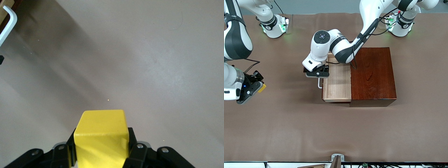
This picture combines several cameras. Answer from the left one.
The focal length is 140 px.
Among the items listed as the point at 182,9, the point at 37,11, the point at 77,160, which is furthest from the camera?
the point at 37,11

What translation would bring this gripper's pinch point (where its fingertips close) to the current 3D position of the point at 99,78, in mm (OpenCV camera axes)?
(-34, -81, 295)

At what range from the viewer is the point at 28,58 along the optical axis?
0.478 m

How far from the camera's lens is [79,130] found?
0.405ft

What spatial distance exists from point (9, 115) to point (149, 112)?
55.5cm

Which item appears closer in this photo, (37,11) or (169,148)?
(169,148)

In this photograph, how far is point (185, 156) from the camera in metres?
0.484

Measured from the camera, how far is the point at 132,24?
1.330ft

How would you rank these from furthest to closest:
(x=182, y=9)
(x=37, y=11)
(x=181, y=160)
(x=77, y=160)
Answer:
(x=37, y=11), (x=182, y=9), (x=77, y=160), (x=181, y=160)

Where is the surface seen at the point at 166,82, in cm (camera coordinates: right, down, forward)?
(17.2, -0.7, 43.2)

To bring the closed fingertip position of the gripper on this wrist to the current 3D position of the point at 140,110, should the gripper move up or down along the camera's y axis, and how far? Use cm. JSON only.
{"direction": "down", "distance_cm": 2.9}

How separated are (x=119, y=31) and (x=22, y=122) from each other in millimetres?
520

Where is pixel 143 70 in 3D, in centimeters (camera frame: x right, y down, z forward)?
(9.8, -4.6, 43.3)

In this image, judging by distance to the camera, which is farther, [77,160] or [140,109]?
[140,109]

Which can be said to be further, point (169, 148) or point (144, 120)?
point (144, 120)

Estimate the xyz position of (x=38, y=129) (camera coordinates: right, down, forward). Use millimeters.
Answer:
(-302, 184, 547)

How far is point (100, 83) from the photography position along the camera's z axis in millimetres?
463

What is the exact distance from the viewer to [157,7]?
0.385m

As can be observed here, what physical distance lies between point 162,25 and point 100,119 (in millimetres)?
364

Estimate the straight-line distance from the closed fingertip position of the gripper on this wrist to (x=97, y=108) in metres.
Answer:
0.327

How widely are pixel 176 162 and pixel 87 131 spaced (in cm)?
7.3

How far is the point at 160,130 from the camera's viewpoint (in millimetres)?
474

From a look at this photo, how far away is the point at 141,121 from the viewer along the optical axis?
47.6 centimetres

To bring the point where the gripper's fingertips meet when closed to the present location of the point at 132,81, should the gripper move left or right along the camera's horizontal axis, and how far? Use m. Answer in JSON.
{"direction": "right", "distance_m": 0.075}

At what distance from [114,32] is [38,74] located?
1.018 feet

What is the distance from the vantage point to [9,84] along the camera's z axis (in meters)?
0.514

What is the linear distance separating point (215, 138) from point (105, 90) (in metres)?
0.407
